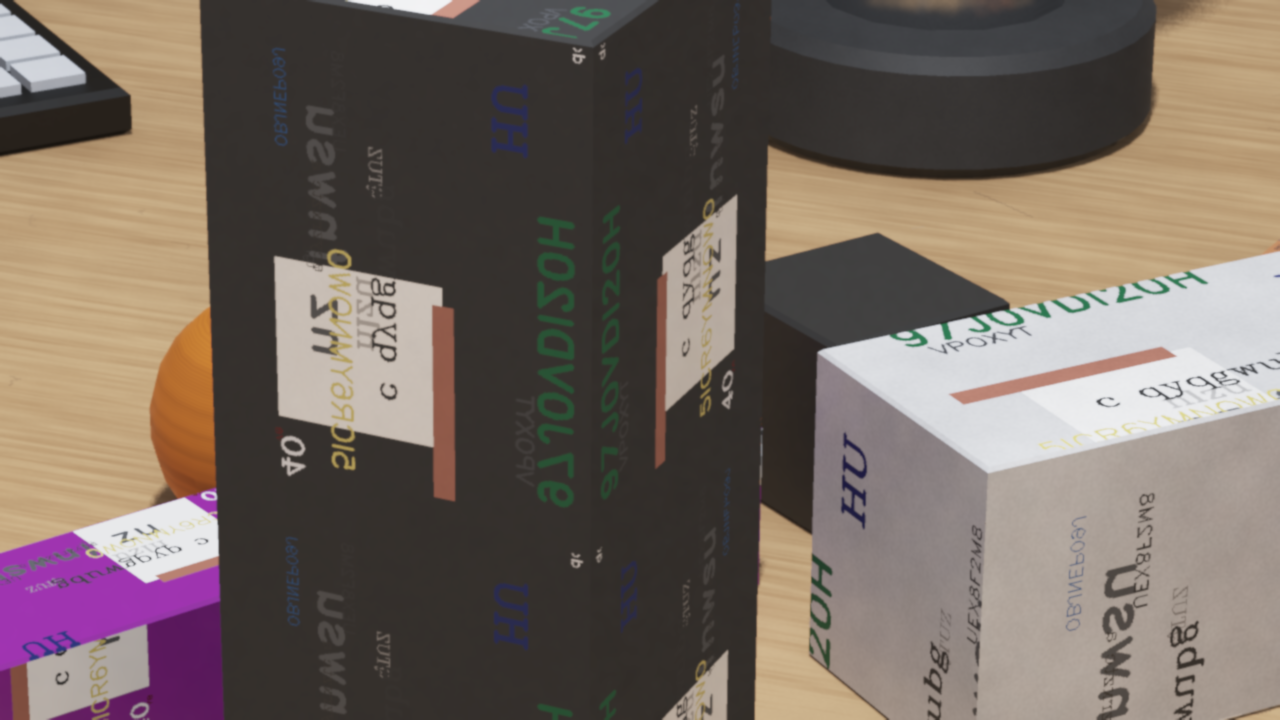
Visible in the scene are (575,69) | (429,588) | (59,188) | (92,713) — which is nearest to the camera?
(575,69)

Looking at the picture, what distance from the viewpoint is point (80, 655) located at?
83.3 cm

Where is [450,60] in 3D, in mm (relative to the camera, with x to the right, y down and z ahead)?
(-31, -49, 699)

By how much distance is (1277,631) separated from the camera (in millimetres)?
887

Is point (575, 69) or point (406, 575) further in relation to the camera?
point (406, 575)

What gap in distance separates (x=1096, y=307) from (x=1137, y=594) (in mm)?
72

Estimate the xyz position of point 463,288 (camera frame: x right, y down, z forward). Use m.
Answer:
(-0.029, -0.012, 0.714)

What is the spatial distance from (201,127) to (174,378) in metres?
0.270

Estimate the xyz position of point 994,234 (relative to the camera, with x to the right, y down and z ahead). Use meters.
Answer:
(0.094, -0.033, 1.132)

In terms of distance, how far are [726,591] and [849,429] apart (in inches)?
3.96

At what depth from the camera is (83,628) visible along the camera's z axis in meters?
0.837

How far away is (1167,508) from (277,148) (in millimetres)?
227

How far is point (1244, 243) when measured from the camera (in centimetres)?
112.8

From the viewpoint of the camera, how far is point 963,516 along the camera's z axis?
845mm

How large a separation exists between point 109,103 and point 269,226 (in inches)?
18.49

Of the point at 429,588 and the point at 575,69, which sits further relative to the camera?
the point at 429,588

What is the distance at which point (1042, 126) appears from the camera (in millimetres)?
1165

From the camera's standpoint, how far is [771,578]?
3.109 feet

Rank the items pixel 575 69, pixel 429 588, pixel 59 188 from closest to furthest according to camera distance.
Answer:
pixel 575 69 → pixel 429 588 → pixel 59 188

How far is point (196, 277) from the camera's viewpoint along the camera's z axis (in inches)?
43.33

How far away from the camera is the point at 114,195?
45.35 inches

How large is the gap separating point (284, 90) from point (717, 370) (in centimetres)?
9.9
